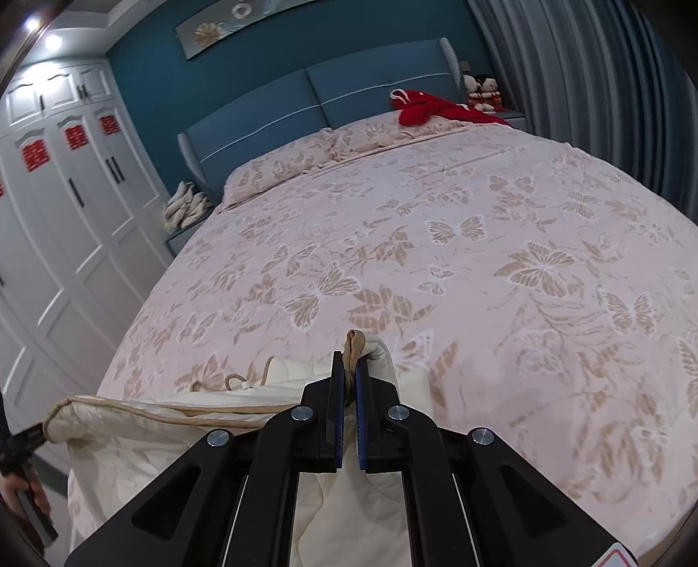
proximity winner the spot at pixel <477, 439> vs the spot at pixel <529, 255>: The spot at pixel <477, 439>
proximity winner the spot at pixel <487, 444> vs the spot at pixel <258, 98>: The spot at pixel <487, 444>
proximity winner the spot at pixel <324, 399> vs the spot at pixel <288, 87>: The spot at pixel <324, 399>
